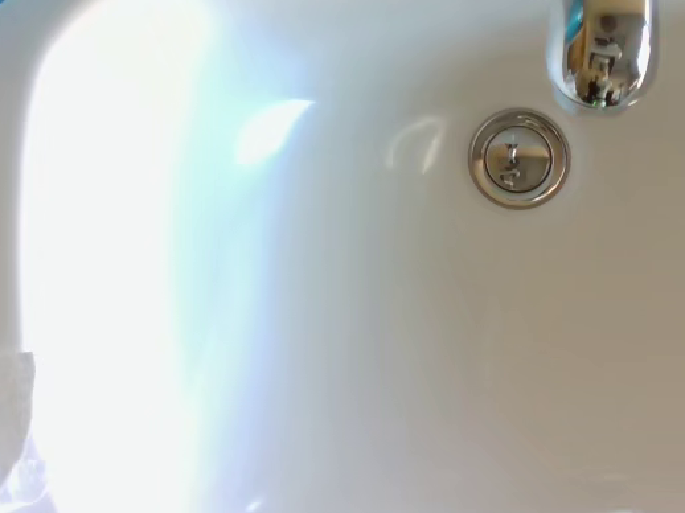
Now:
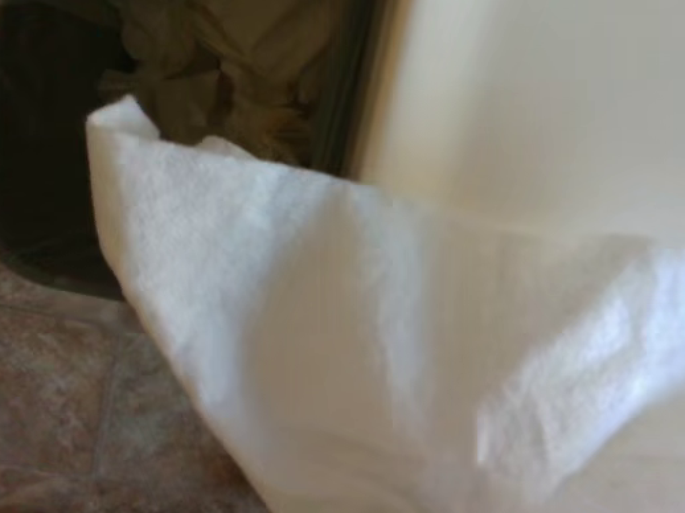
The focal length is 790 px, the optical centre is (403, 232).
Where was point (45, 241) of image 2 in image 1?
out of view
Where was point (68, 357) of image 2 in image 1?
out of view
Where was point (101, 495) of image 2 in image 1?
out of view
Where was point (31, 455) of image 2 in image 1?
out of view
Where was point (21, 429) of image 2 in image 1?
out of view
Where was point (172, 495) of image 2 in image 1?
out of view
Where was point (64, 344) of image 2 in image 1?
out of view
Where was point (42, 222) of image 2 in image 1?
out of view
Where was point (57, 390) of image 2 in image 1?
out of view
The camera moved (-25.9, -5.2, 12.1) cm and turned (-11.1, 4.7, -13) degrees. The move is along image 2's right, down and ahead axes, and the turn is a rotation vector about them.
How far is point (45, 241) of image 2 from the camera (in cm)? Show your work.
Same point in image 1: out of view, so can't triangulate
Estimated depth: about 60.7 cm
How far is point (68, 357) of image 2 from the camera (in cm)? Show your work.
Same point in image 1: out of view, so can't triangulate
Estimated depth: about 97.6 cm
